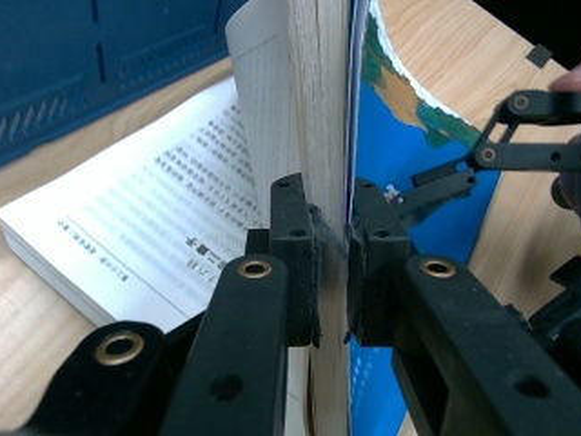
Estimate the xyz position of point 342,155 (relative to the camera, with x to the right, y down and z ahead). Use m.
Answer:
(0.013, -0.015, 0.095)

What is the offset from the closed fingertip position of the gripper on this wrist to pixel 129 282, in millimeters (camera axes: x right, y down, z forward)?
(-76, 33, 64)

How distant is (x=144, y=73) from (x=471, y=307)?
8.61 inches

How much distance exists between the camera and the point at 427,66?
0.35 meters

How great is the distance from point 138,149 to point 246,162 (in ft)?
0.19

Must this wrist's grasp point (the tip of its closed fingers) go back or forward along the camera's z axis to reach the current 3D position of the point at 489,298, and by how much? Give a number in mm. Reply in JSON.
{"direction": "back", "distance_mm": 41}

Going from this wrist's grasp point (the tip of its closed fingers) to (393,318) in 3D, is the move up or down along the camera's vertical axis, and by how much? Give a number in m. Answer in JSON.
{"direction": "down", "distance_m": 0.026}

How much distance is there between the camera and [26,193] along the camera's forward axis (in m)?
0.19

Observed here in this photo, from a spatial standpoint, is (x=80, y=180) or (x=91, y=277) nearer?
(x=91, y=277)

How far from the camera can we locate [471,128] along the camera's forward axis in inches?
10.09

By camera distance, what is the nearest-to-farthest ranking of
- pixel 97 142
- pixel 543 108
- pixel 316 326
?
1. pixel 316 326
2. pixel 543 108
3. pixel 97 142

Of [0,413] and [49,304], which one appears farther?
[49,304]

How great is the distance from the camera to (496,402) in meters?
0.05

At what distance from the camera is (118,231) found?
182mm

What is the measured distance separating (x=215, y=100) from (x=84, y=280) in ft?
0.43

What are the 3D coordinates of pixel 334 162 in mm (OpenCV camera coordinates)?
(11, -13, 96)

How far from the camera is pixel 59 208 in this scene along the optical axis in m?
0.17

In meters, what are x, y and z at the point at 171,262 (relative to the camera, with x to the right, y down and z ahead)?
(-0.055, 0.021, 0.184)

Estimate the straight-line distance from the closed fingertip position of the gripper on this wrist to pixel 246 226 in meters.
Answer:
0.10

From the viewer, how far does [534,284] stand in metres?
0.26

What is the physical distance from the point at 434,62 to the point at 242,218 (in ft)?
0.86

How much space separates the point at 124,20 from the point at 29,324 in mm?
144

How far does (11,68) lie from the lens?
16.2cm

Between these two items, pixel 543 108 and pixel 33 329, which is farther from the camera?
pixel 33 329

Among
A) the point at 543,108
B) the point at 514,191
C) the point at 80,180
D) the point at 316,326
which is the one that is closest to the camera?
the point at 316,326

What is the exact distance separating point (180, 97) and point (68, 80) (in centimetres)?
7.0

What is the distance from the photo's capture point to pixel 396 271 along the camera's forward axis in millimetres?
81
